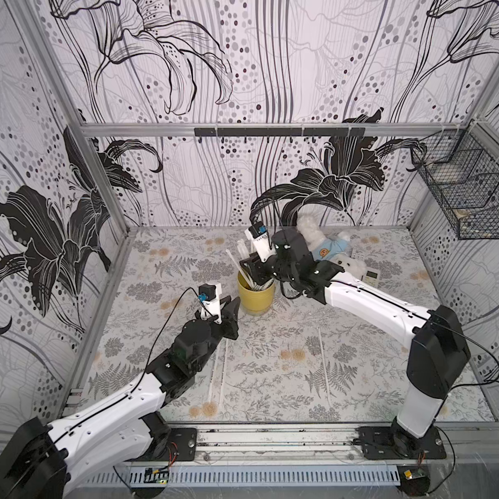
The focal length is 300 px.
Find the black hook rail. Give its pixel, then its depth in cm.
(197, 132), 92.5 cm
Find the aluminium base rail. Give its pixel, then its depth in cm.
(213, 443), 76.5 cm
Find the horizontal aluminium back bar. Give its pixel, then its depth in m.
(274, 129), 0.963 m
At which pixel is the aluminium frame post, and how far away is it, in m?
(26, 13), 0.701 m
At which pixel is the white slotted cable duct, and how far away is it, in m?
(343, 476), 0.712 m
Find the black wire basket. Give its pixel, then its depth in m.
(478, 183), 0.911 m
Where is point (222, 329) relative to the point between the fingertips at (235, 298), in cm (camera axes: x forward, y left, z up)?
-9.4, 2.4, -5.7
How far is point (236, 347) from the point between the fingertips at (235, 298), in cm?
21.2
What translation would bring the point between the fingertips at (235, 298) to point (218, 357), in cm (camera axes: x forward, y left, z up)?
11.0, 5.5, -19.0
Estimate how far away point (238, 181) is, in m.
1.11
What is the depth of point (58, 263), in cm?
86.4
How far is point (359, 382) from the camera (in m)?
0.85
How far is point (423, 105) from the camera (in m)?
0.91
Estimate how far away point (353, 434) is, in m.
0.77
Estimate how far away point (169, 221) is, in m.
1.25
